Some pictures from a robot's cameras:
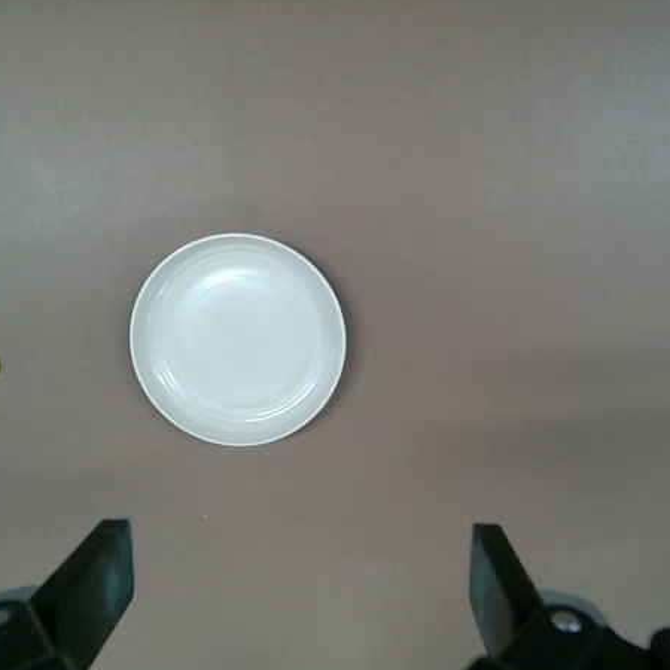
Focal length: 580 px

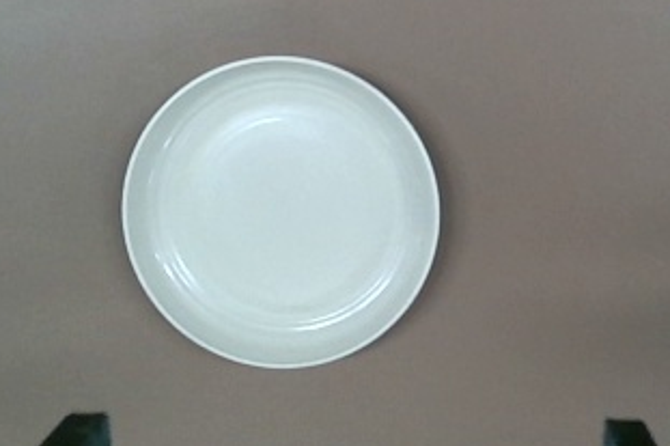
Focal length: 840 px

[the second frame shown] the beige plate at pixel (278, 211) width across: 20.0 cm
